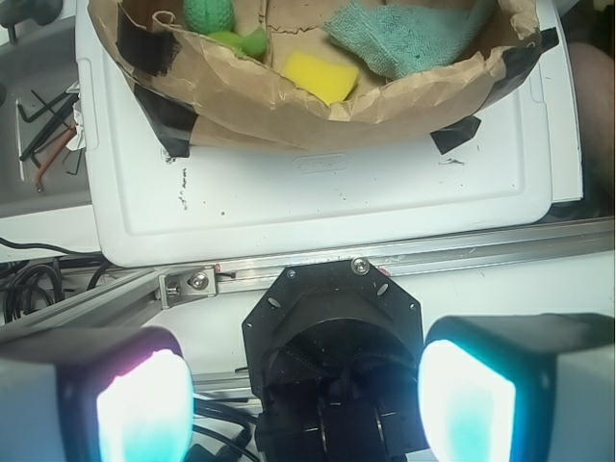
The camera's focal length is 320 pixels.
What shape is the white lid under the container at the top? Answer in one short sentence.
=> It is a rectangle with rounded corners.
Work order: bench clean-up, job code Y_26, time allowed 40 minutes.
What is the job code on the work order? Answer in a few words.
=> Y_26
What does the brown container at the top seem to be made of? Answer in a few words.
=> Brown paper or cardboard
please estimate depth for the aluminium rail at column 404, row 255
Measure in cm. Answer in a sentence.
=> The range from the camera to the aluminium rail at column 404, row 255 is 26.3 cm.
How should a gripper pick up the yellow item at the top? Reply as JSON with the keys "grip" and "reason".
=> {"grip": "close gently on two opposite sides", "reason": "it looks like a soft sponge that would squash under a hard squeeze"}
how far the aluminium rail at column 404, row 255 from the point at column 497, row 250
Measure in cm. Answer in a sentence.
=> The distance from the aluminium rail at column 404, row 255 to the point at column 497, row 250 is 8.1 cm.
